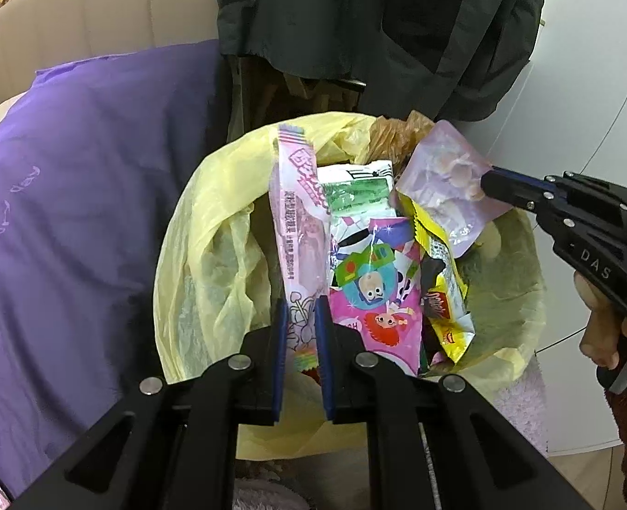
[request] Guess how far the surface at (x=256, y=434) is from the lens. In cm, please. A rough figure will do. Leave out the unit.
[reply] 10
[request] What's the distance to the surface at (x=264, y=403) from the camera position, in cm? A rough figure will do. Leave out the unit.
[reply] 7
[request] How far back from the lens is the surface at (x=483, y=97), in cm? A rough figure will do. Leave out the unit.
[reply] 43
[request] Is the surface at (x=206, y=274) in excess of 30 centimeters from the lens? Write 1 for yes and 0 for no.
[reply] 0
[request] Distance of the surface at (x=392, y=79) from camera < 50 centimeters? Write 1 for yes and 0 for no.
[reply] 1
